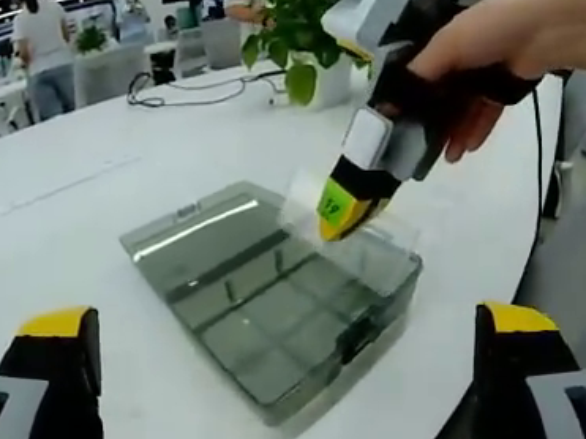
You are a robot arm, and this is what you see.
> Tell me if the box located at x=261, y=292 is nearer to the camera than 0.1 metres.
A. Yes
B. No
B. No
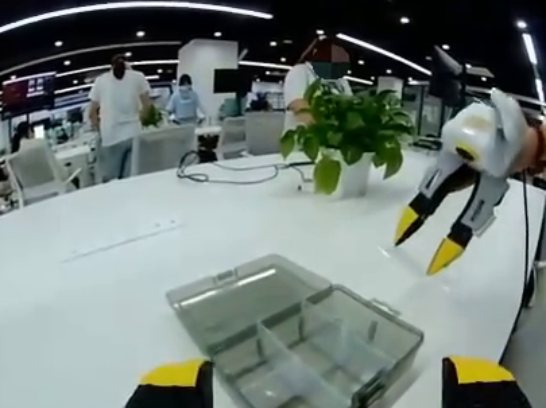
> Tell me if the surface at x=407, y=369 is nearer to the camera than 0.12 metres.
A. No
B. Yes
A. No
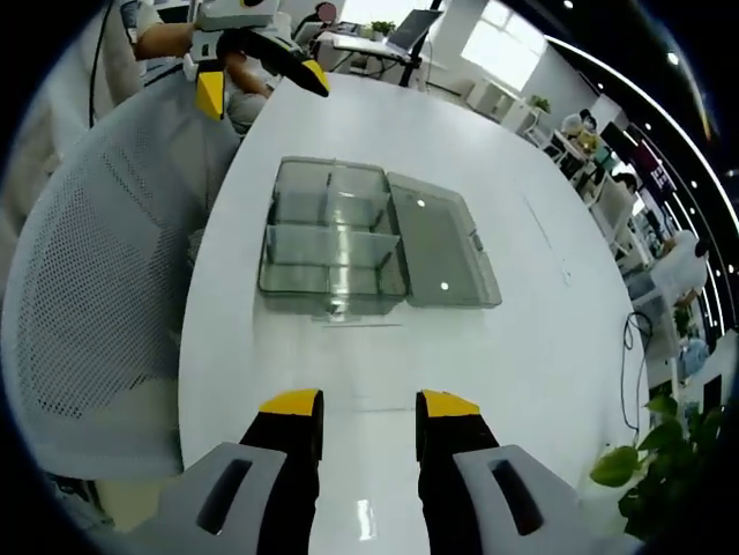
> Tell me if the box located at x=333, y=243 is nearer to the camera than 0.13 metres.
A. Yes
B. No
B. No
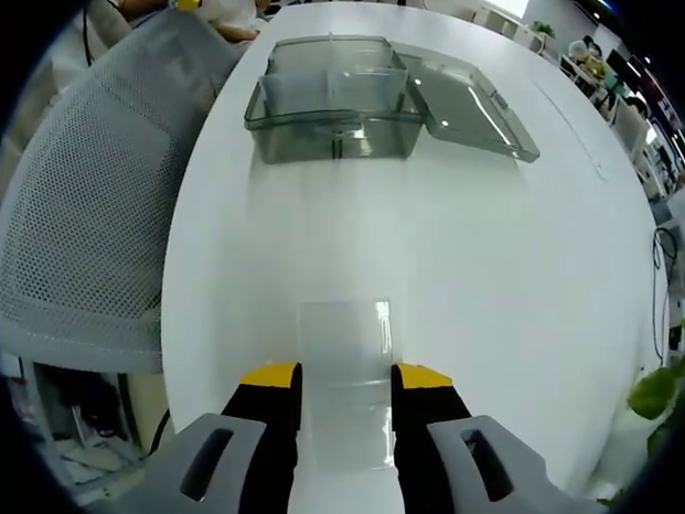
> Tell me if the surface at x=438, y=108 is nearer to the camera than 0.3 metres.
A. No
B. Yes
B. Yes
